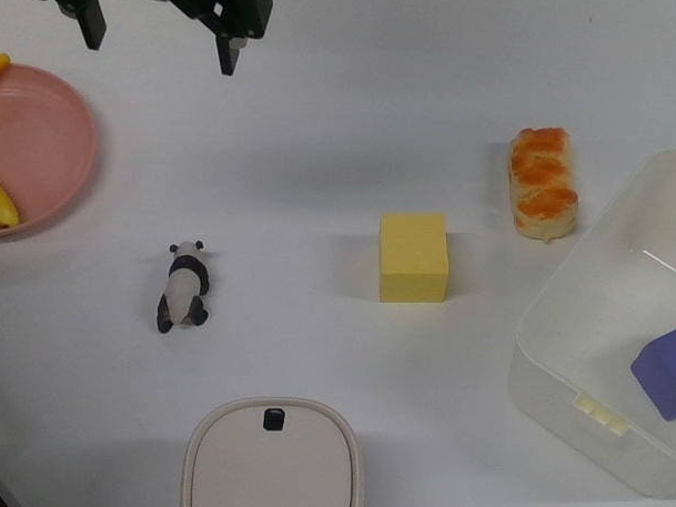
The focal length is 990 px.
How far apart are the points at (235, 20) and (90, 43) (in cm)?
11.4
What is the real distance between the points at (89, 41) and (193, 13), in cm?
9.8
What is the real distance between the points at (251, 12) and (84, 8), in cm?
12.0
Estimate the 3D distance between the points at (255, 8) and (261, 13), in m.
0.02
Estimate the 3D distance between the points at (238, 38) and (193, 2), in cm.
5.0
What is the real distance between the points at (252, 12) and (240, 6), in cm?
0.8
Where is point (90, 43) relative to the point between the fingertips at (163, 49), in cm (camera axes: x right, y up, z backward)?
-4.8, 0.2, 0.6
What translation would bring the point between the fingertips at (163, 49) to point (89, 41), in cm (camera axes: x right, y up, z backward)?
-4.8, 0.3, 0.9
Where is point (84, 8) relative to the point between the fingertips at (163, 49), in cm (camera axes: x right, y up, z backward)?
-4.4, 1.7, 3.2
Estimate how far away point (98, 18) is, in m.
0.66
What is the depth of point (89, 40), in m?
0.66
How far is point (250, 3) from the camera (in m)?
0.59
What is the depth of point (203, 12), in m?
0.60
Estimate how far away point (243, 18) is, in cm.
60.6
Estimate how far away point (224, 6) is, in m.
0.63
